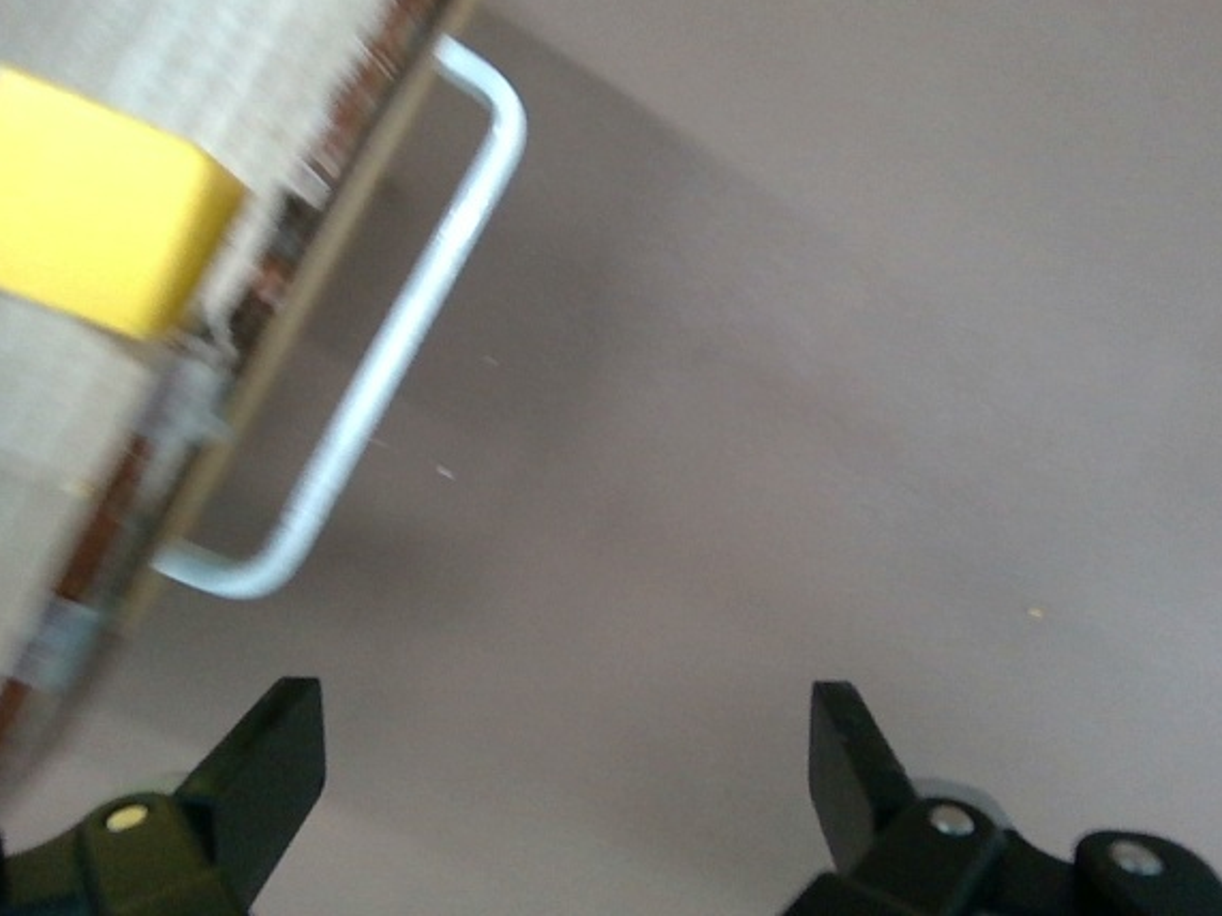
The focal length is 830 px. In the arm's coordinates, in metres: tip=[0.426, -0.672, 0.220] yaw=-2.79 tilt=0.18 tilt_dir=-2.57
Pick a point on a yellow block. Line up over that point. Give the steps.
Yellow block: pixel (78, 208)
Where the gripper would land: (510, 524)
Offset right in the image ~ -0.107 m
Offset up in the image ~ 0.109 m
Image right, in the arm's axes = (cos(yaw), sin(yaw)) = (cos(-2.79), sin(-2.79)) = (-0.939, -0.344)
Image up, in the arm's axes = (-sin(yaw), cos(yaw)) = (0.344, -0.939)
Move = offset right * image right + offset up * image up = -0.107 * (-0.939, -0.344) + 0.109 * (0.344, -0.939) = (0.138, -0.066) m
Target = tip + move = (0.426, -0.672) + (0.138, -0.066) = (0.564, -0.738) m
Length of the move = sqrt(0.138**2 + (-0.066)**2) = 0.153 m
Lined up before the move (within 0.02 m)? 0.153 >= 0.02, so no
